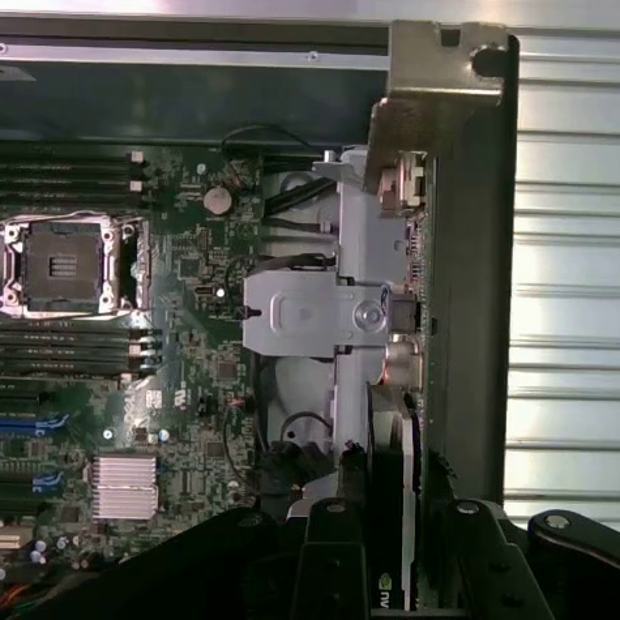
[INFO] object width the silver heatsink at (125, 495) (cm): 4.6
